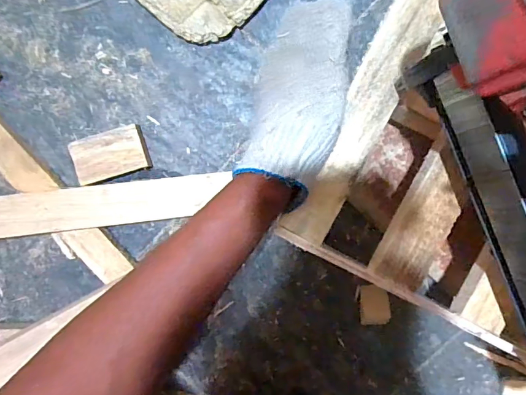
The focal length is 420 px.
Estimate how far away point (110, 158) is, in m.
0.40
